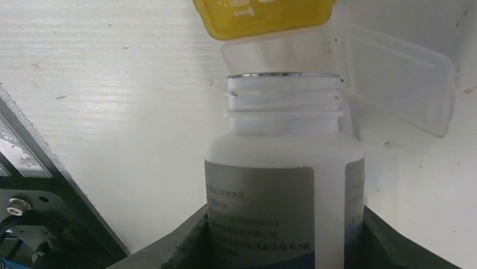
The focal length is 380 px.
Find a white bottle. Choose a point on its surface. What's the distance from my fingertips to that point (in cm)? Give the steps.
Where the fingertips would meet: at (287, 208), depth ≈ 14.9 cm
White bottle: at (286, 174), depth ≈ 9.8 cm
Ahead = object depth - fingertip depth = 9.8 - 14.9 = -5.1 cm
Right of the fingertips ≈ 0.0 cm
Down from the fingertips ≈ -1.5 cm
Distance = √(ahead² + right² + down²) = √((-5.1)² + 0.0² + (-1.5)²) = 5.3 cm
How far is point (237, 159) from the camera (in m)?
0.101
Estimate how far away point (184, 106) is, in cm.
17.6
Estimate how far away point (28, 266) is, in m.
0.296
